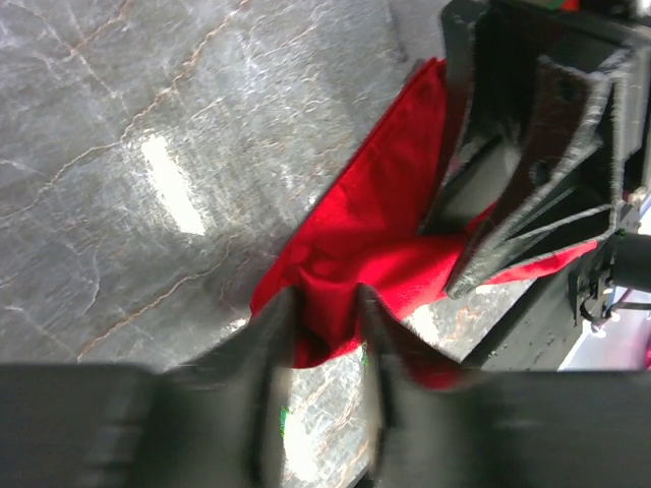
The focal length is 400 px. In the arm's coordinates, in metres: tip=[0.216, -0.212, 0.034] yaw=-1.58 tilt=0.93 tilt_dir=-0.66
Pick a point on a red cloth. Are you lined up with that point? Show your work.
Red cloth: at (358, 238)
Going straight down, the gripper lands at: (326, 295)
Gap right in the picture ~ 0.038 m
Gap up in the picture ~ 0.014 m
Picture right, in the arm's axes = (cos(yaw), sin(yaw)) = (cos(-1.58), sin(-1.58)) = (-0.009, -1.000)
Picture up, in the arm's axes = (-sin(yaw), cos(yaw)) = (1.000, -0.009)
Move = gap right * picture right + gap up * picture up = 0.038 * (-0.009, -1.000) + 0.014 * (1.000, -0.009) = (0.014, -0.038) m
Target = tip + move = (0.216, -0.212) + (0.014, -0.038) = (0.230, -0.250) m
Length of the move = sqrt(0.014**2 + (-0.038)**2) = 0.040 m
Lined up (within 0.02 m)? 0.040 >= 0.02, so no
